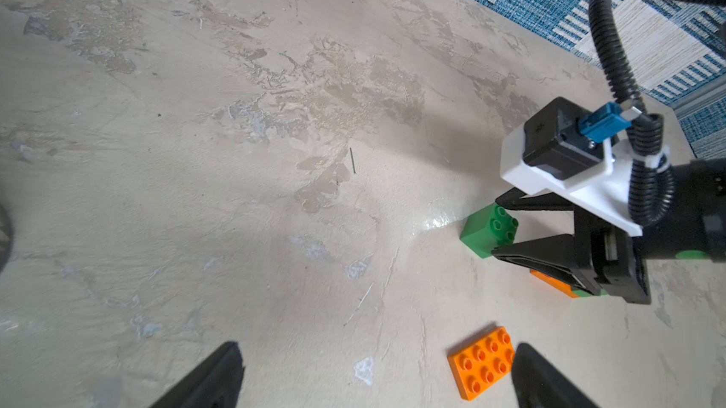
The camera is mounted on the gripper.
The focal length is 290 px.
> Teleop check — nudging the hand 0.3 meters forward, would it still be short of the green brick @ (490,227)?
no
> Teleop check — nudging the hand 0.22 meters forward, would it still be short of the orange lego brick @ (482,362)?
no
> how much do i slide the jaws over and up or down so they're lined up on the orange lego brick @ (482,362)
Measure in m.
right by 0.085 and down by 0.134
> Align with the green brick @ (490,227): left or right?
right
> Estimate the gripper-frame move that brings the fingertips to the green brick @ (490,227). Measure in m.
right by 0.102, down by 0.054 and forward by 0.158
